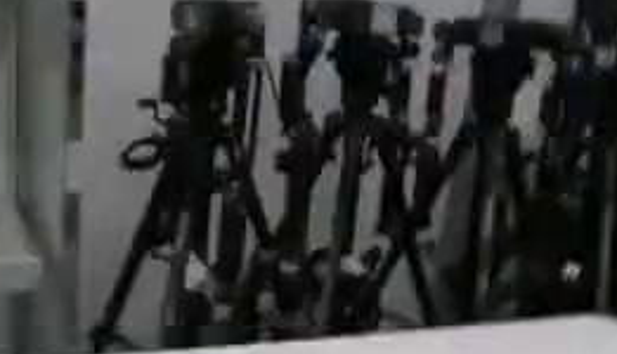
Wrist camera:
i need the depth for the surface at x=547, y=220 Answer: 53.8 inches
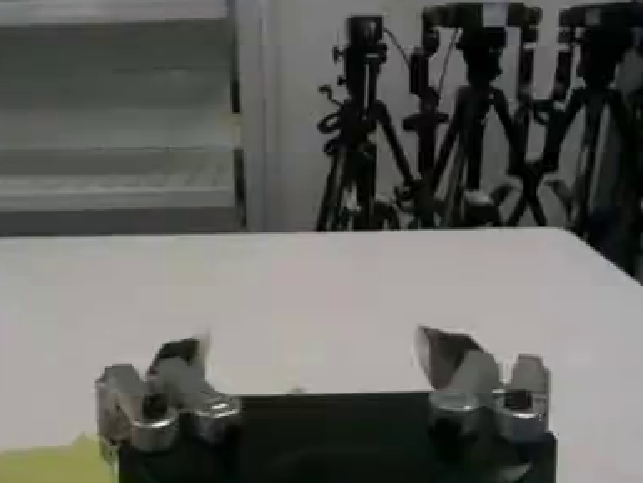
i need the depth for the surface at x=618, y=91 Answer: 48.5 inches
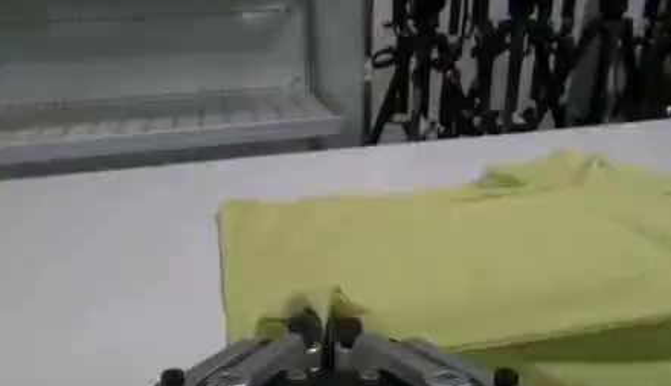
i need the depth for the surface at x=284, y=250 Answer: 15.7 inches
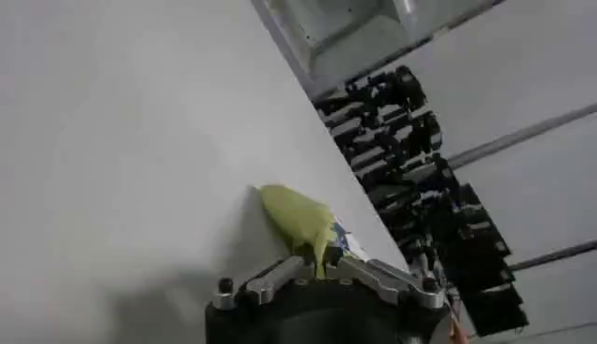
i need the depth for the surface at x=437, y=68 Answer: 61.9 inches
